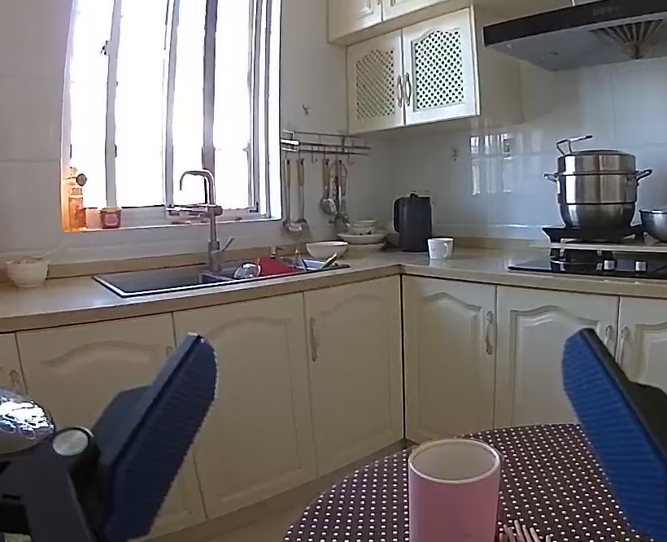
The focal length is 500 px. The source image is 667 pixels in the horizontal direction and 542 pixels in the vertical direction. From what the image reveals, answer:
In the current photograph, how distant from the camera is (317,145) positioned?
221.3 centimetres

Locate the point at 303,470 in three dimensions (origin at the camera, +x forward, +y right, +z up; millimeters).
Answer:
(1558, -109, -662)

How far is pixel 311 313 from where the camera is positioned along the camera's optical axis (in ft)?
5.068

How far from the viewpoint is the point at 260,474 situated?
4.775 feet

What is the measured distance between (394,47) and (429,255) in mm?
948

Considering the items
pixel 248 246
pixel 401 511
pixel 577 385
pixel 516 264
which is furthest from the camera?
pixel 248 246

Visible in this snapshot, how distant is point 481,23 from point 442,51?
0.200 metres

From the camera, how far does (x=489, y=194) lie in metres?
2.100

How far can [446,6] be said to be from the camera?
5.603 feet

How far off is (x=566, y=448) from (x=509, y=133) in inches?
65.32

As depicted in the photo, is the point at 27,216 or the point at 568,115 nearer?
the point at 27,216

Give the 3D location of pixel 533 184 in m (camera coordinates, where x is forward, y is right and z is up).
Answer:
(1.922, 0.823, 0.347)

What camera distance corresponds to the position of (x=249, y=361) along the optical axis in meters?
1.410

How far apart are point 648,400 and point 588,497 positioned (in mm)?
509

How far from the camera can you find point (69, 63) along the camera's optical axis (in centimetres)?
152.8

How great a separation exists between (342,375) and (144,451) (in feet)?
5.189

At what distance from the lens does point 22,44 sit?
137.9 centimetres

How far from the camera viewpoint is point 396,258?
1.913m

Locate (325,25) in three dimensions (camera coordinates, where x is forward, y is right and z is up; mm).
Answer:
(2197, -57, 1171)

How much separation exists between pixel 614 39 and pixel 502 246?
100.7 centimetres

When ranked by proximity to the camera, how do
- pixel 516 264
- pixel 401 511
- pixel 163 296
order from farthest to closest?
pixel 516 264 → pixel 163 296 → pixel 401 511

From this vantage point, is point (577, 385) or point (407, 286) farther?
point (407, 286)

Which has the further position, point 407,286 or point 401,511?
point 407,286
